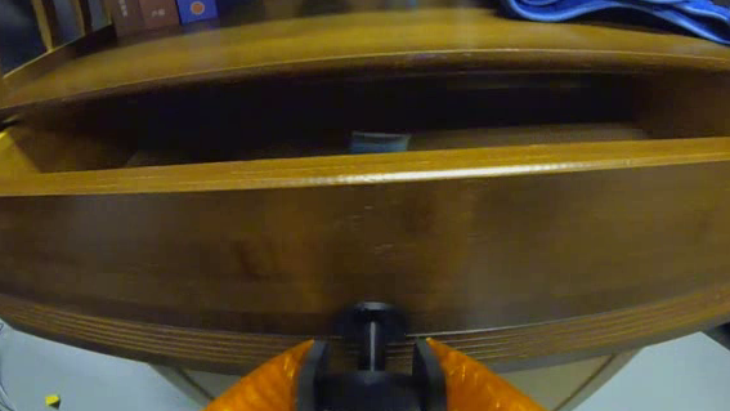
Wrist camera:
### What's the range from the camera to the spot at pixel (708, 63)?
164 millimetres

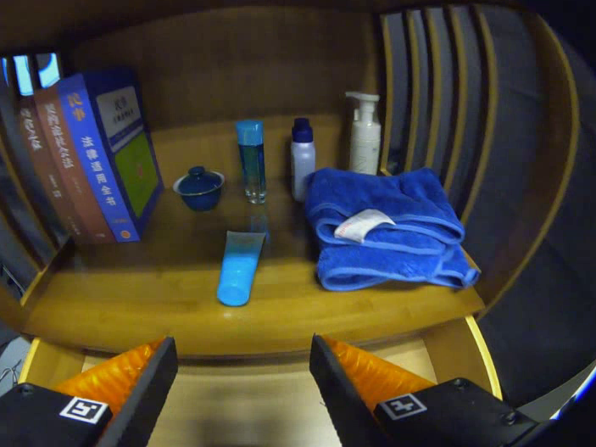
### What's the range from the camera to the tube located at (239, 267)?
301 millimetres

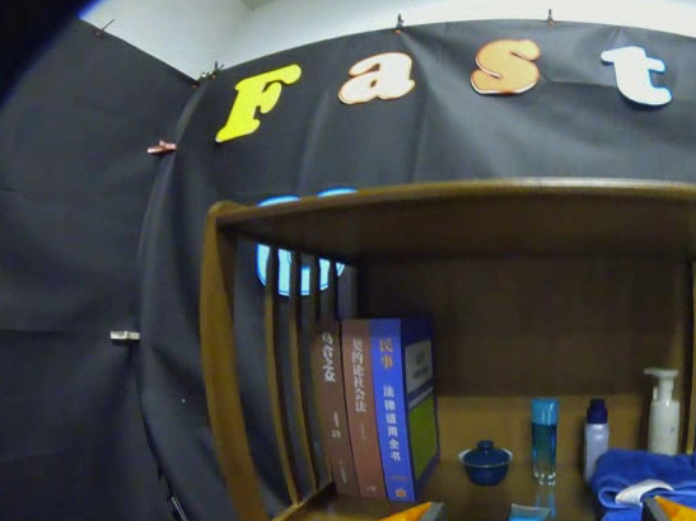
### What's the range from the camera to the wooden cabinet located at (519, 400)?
568 millimetres

